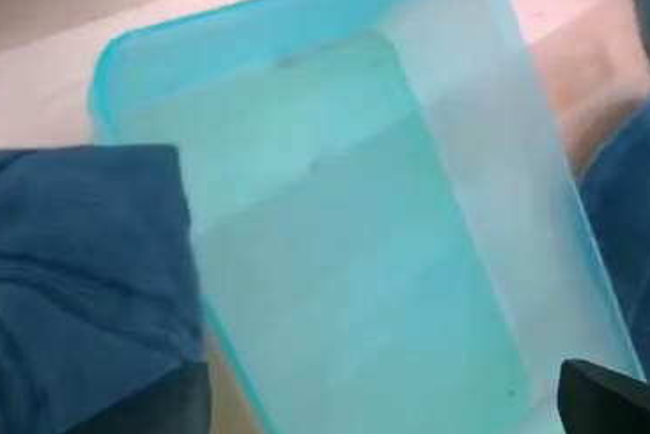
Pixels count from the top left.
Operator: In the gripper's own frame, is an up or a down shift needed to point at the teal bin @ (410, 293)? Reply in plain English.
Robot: To aim directly at the teal bin @ (410, 293), the end effector must shift, in its own frame, down.
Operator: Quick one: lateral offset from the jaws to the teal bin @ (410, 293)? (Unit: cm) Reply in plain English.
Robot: The horizontal offset in the image from the tool tip to the teal bin @ (410, 293) is 3.3 centimetres to the right.
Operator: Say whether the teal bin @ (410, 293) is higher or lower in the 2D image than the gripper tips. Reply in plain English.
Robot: In the 2D image, the teal bin @ (410, 293) appears higher than the gripper tips.
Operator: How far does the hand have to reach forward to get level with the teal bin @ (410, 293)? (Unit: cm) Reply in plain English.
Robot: The approach depth from the fingertips to the teal bin @ (410, 293) is about 18.4 centimetres.
